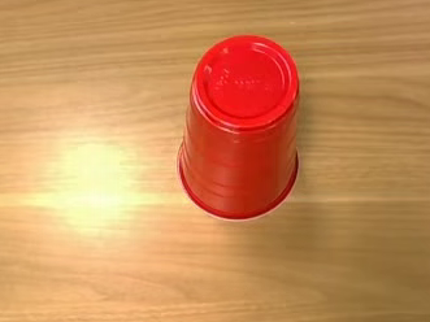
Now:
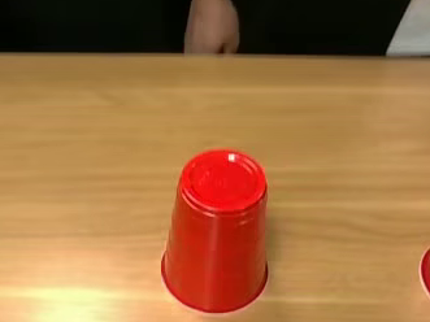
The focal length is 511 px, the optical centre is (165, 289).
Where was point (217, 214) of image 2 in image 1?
[237, 130]
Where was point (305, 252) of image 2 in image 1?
[343, 139]
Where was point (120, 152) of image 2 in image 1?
[124, 10]
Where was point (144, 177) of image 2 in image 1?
[155, 44]
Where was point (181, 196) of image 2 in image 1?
[195, 105]
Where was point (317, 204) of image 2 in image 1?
[362, 73]
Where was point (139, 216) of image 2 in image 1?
[151, 98]
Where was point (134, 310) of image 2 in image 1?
[150, 217]
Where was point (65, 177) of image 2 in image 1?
[63, 49]
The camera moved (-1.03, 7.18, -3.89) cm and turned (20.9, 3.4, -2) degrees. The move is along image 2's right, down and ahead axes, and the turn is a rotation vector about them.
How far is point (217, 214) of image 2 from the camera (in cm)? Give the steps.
In image 1: (237, 130)
Lens distortion: small
With the camera's turn undone = (237, 130) rotated by (-20.9, -3.4, 2) degrees = (206, 324)
Disparity in y = 324 - 214 = 110 px
Pixels from centre = 324 - 289 = 35 px
Depth = (focal length * move down - pixels from centre * move ahead) / disparity = (511 * 7.18 - 35 * (-3.89)) / 110 = (3668.98 - (-136.15)) / 110 = 3805.13 / 110 = 34.6 cm
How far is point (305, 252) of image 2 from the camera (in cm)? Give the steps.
In image 1: (343, 139)
Lens distortion: small
With the camera's turn undone = (343, 139) rotated by (-20.9, -3.4, 2) degrees = (305, 336)
Disparity in y = 336 - 252 = 84 px
Pixels from centre = 336 - 289 = 47 px
Depth = (focal length * move down - pixels from centre * move ahead) / disparity = (511 * 7.18 - 47 * (-3.89)) / 84 = (3668.98 - (-182.83)) / 84 = 3851.81 / 84 = 45.9 cm
